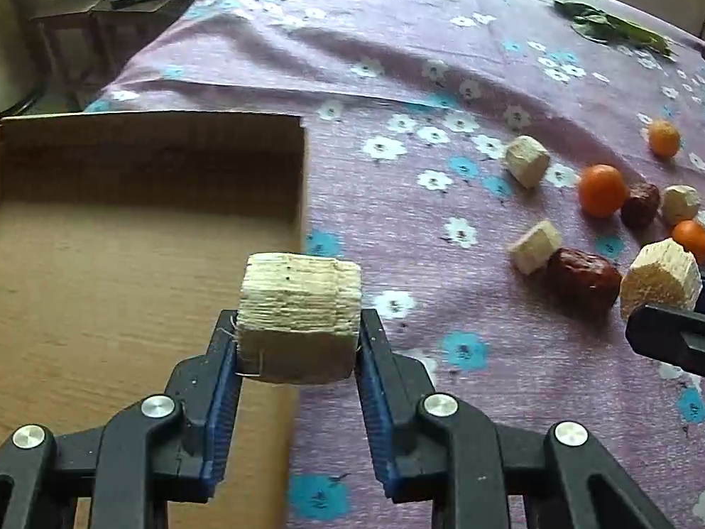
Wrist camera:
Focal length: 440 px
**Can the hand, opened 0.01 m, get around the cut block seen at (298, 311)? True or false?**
false

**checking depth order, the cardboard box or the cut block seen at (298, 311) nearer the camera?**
Closer: the cut block

